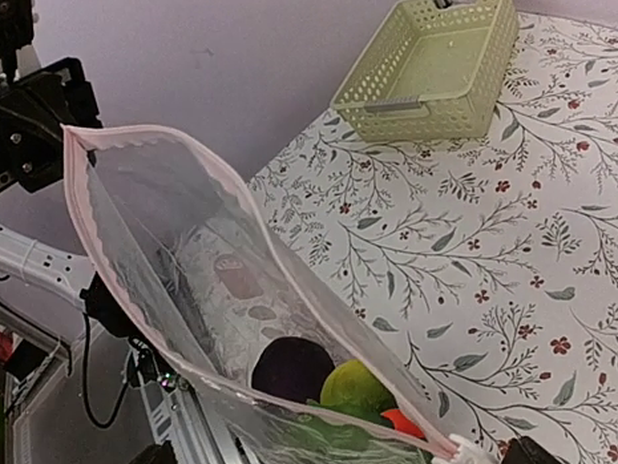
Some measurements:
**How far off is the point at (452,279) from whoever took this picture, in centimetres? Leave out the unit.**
43.5

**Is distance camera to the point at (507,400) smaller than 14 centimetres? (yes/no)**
No

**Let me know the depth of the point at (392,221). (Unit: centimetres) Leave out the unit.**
52.9

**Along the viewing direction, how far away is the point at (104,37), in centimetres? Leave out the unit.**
60.6

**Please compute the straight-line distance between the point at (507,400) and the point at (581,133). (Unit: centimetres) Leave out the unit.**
31.1

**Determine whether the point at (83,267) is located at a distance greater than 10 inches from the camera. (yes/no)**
Yes

